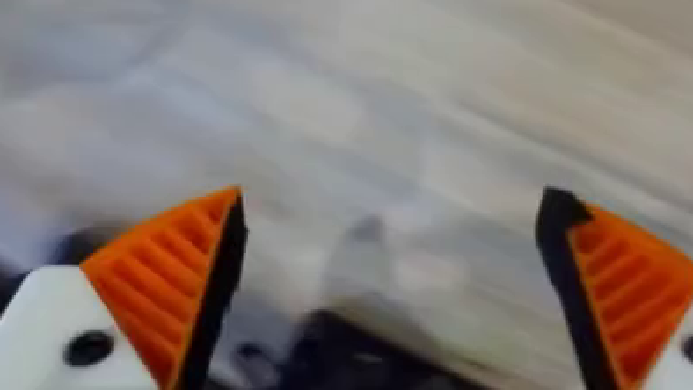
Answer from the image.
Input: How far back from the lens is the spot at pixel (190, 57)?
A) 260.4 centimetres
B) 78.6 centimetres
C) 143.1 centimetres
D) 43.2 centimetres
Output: D
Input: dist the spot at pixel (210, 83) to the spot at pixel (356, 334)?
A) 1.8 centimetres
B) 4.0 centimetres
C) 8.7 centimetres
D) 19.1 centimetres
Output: D
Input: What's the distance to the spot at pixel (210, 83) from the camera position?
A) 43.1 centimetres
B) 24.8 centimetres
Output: A
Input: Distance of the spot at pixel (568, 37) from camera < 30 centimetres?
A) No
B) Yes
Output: A
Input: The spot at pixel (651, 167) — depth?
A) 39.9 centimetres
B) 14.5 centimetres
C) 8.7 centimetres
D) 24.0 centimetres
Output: A
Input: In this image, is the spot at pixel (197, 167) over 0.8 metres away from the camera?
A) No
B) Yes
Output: A
